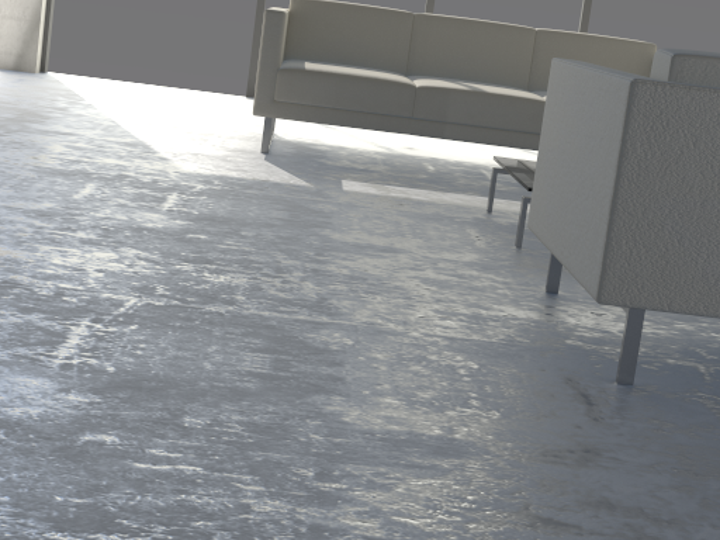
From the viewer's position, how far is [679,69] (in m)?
2.38

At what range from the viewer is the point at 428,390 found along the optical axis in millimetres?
2262

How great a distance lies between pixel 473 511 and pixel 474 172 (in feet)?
12.4

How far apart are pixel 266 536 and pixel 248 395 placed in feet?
1.76

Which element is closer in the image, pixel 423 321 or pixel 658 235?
pixel 658 235

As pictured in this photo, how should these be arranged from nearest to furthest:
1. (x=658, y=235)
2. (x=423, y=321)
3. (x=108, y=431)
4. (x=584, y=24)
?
(x=108, y=431)
(x=658, y=235)
(x=423, y=321)
(x=584, y=24)

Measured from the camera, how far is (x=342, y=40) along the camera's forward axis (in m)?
5.62

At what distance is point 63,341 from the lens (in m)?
2.26

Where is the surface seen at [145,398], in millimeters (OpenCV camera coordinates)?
(-344, 205, 2022)

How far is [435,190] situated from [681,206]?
2.38m

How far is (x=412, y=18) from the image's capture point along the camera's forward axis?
18.5 ft

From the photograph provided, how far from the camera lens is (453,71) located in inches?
223

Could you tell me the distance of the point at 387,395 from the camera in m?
2.20

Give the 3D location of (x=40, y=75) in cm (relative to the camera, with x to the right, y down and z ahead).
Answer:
(-189, -115, 729)

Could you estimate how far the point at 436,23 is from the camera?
18.5ft

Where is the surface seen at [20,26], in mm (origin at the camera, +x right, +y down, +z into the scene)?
(-2015, -1445, 7293)

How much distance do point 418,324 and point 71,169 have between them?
1.83 metres

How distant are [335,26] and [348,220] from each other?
78.4 inches

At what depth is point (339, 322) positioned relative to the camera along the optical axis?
104 inches

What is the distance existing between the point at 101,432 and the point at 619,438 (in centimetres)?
87

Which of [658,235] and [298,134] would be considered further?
[298,134]

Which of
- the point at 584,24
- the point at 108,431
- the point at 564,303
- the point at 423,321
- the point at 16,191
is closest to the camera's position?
the point at 108,431

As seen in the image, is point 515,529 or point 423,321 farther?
point 423,321
